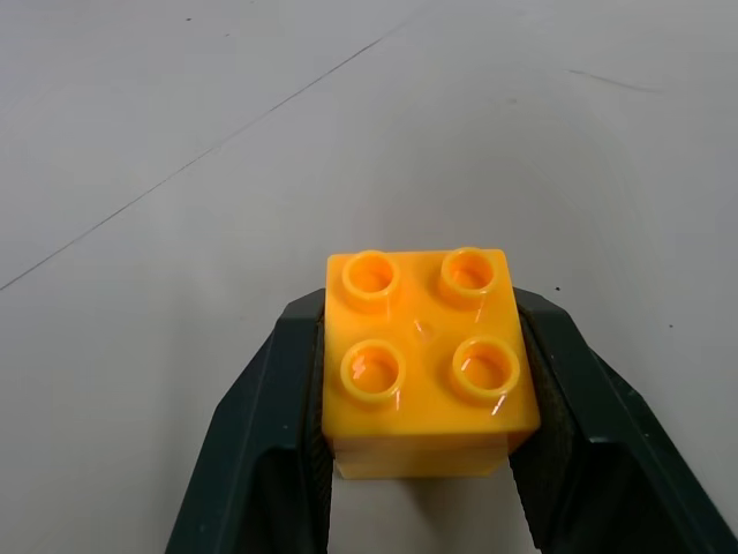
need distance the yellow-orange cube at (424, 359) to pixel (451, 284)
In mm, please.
13 mm

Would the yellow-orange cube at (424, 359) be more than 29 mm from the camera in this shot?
yes

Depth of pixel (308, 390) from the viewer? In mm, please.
64 mm

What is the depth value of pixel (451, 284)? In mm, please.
76 mm

